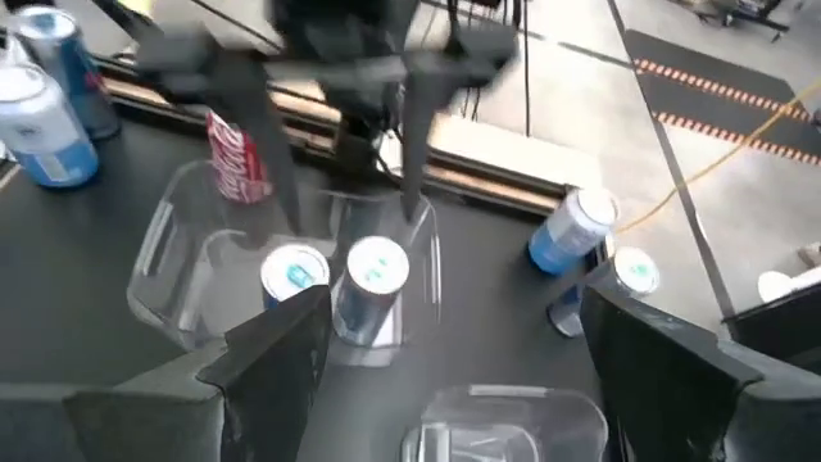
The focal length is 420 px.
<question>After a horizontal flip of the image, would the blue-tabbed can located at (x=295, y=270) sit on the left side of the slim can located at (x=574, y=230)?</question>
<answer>no</answer>
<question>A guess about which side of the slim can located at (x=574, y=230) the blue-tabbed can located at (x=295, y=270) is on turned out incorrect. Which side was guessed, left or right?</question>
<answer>right</answer>
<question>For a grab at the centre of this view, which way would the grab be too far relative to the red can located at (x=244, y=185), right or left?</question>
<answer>right</answer>
